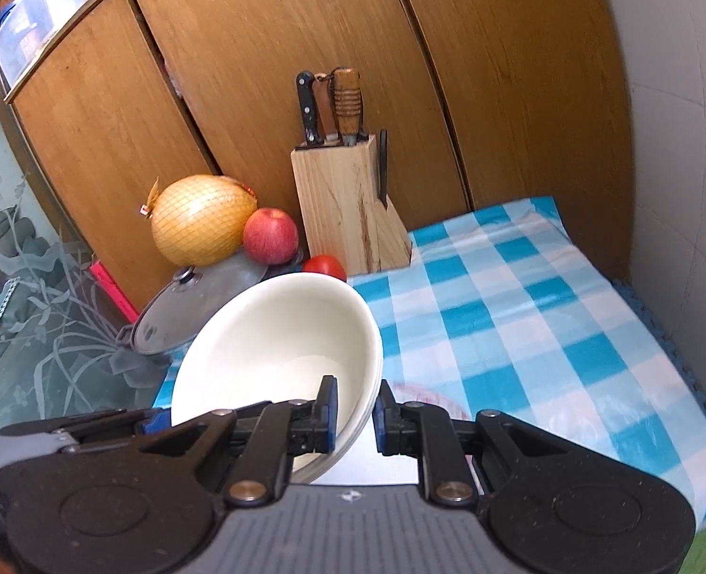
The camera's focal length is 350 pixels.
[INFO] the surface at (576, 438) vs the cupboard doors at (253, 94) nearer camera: the surface at (576, 438)
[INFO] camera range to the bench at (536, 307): 37.0 centimetres
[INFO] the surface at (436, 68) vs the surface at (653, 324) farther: the surface at (653, 324)
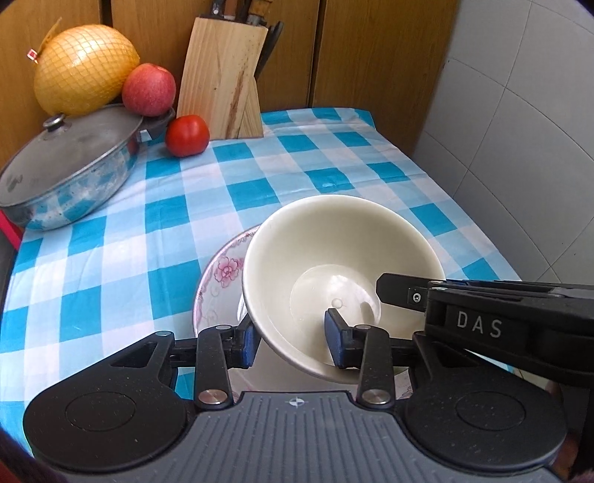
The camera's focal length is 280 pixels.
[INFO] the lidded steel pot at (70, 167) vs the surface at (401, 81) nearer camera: the lidded steel pot at (70, 167)
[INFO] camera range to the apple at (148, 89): 28.3 centimetres
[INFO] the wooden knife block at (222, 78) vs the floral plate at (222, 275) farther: the wooden knife block
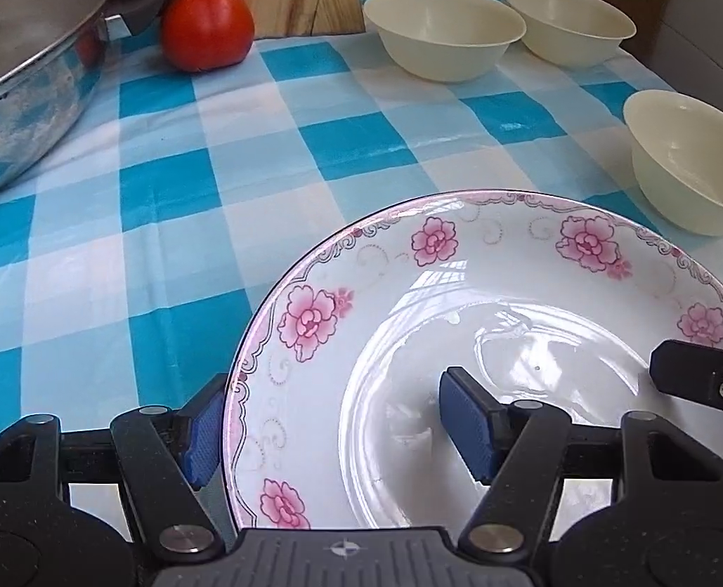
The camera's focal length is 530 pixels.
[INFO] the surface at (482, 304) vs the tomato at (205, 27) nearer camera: the surface at (482, 304)
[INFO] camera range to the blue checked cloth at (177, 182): 27.6 centimetres
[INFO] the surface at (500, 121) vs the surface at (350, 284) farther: the surface at (500, 121)
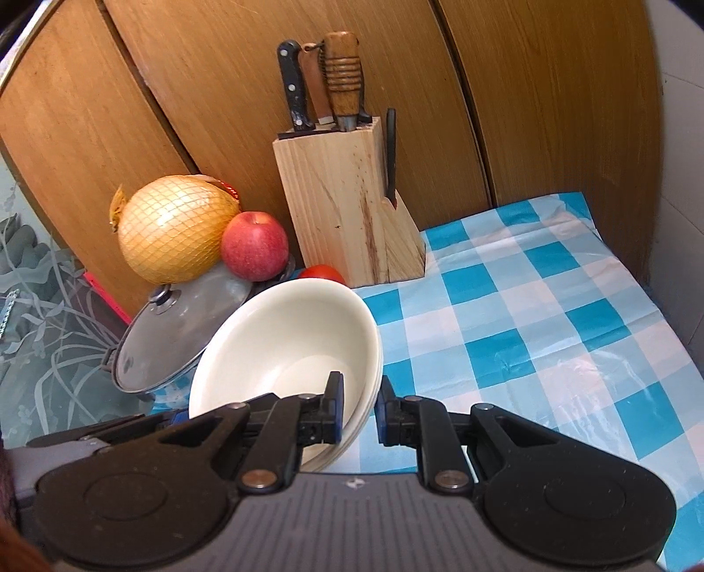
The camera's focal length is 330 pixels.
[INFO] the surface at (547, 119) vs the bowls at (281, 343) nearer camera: the bowls at (281, 343)
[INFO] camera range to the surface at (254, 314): 18.1 centimetres
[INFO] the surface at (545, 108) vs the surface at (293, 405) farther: the surface at (545, 108)
